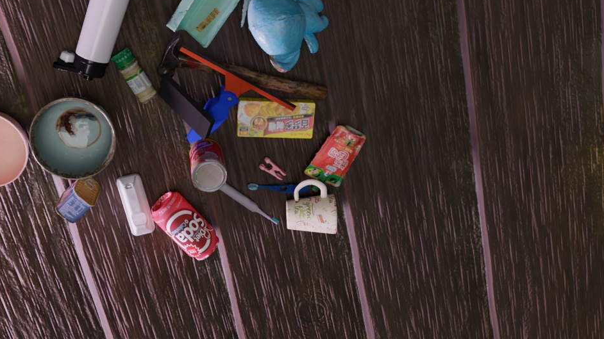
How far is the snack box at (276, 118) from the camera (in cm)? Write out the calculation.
Opposite edges: (237, 117), (314, 119)
True size ≈ 15.3 cm
Size in pixels = sqrt((314 - 237)^2 + (119 - 117)^2) = 77 px
Focal length ≈ 590 px
Distance from the camera = focal length * true size / size in pixels = 590 * 15.3 / 77 = 117.2 cm
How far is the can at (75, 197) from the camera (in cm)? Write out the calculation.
Opposite edges: (59, 214), (97, 181)
True size ≈ 9.9 cm
Size in pixels = sqrt((97 - 59)^2 + (214 - 181)^2) = 50 px
Distance from the camera = focal length * true size / size in pixels = 590 * 9.9 / 50 = 116.8 cm
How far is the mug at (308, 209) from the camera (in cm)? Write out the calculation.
Opposite edges: (311, 179), (311, 232)
True size ≈ 10.9 cm
Size in pixels = 232 - 179 = 53 px
Distance from the camera = focal length * true size / size in pixels = 590 * 10.9 / 53 = 121.3 cm
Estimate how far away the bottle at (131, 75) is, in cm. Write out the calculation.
Opposite edges: (119, 51), (150, 100)
True size ≈ 11.0 cm
Size in pixels = sqrt((150 - 119)^2 + (100 - 51)^2) = 58 px
Distance from the camera = focal length * true size / size in pixels = 590 * 11.0 / 58 = 111.9 cm
